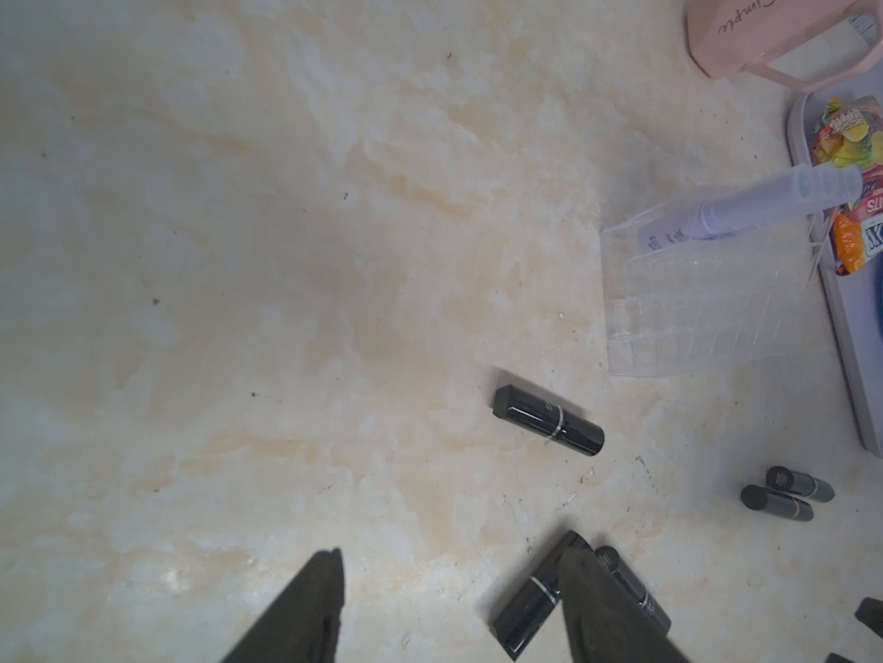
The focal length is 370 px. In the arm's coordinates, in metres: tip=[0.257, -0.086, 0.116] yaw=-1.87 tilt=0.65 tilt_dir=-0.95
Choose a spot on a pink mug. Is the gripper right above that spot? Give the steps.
Pink mug: pixel (739, 33)
Spot straight below the gripper: (357, 464)
Offset right in the image ≈ 0.253 m
Offset up in the image ≈ 0.260 m
Image right, in the arm's axes = (cos(yaw), sin(yaw)) = (cos(-1.87), sin(-1.87)) = (-0.295, -0.956)
Image up, in the arm's axes = (-sin(yaw), cos(yaw)) = (0.956, -0.295)
Move = offset right × image right + offset up × image up = 0.253 × (-0.295, -0.956) + 0.260 × (0.956, -0.295) = (0.174, -0.319) m
New position = tip + move = (0.257, -0.086) + (0.174, -0.319) = (0.431, -0.405) m
Length of the move = √(0.174² + (-0.319)²) = 0.363 m
Lined up (within 0.02 m)? 0.363 ≥ 0.02, so no
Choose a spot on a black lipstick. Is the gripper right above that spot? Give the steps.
Black lipstick: pixel (522, 408)
Spot straight below the gripper: (357, 464)
Offset right in the image ≈ 0.090 m
Offset up in the image ≈ 0.024 m
Image right, in the arm's axes = (cos(yaw), sin(yaw)) = (cos(-1.87), sin(-1.87)) = (-0.295, -0.956)
Image up, in the arm's axes = (-sin(yaw), cos(yaw)) = (0.956, -0.295)
Move = offset right × image right + offset up × image up = 0.090 × (-0.295, -0.956) + 0.024 × (0.956, -0.295) = (-0.004, -0.093) m
New position = tip + move = (0.257, -0.086) + (-0.004, -0.093) = (0.253, -0.179) m
Length of the move = √((-0.004)² + (-0.093)²) = 0.093 m
Lined up (within 0.02 m)? 0.093 ≥ 0.02, so no
